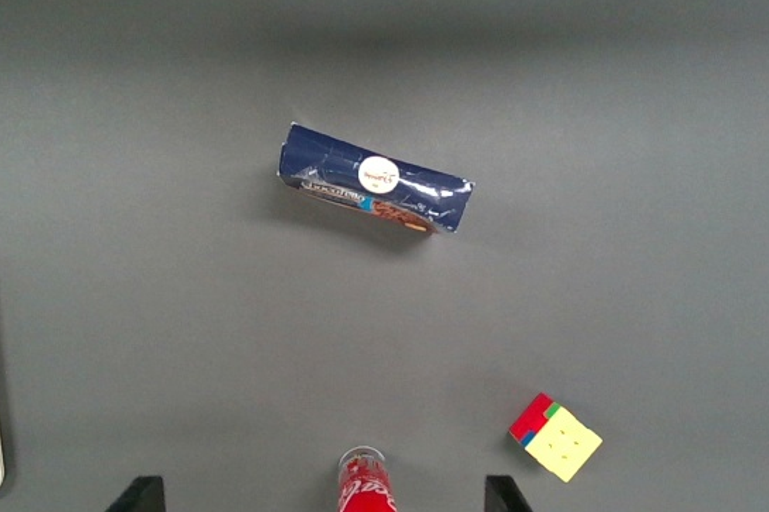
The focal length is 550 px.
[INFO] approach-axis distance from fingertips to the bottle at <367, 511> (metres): 0.29
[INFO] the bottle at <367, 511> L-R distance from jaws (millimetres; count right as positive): +20
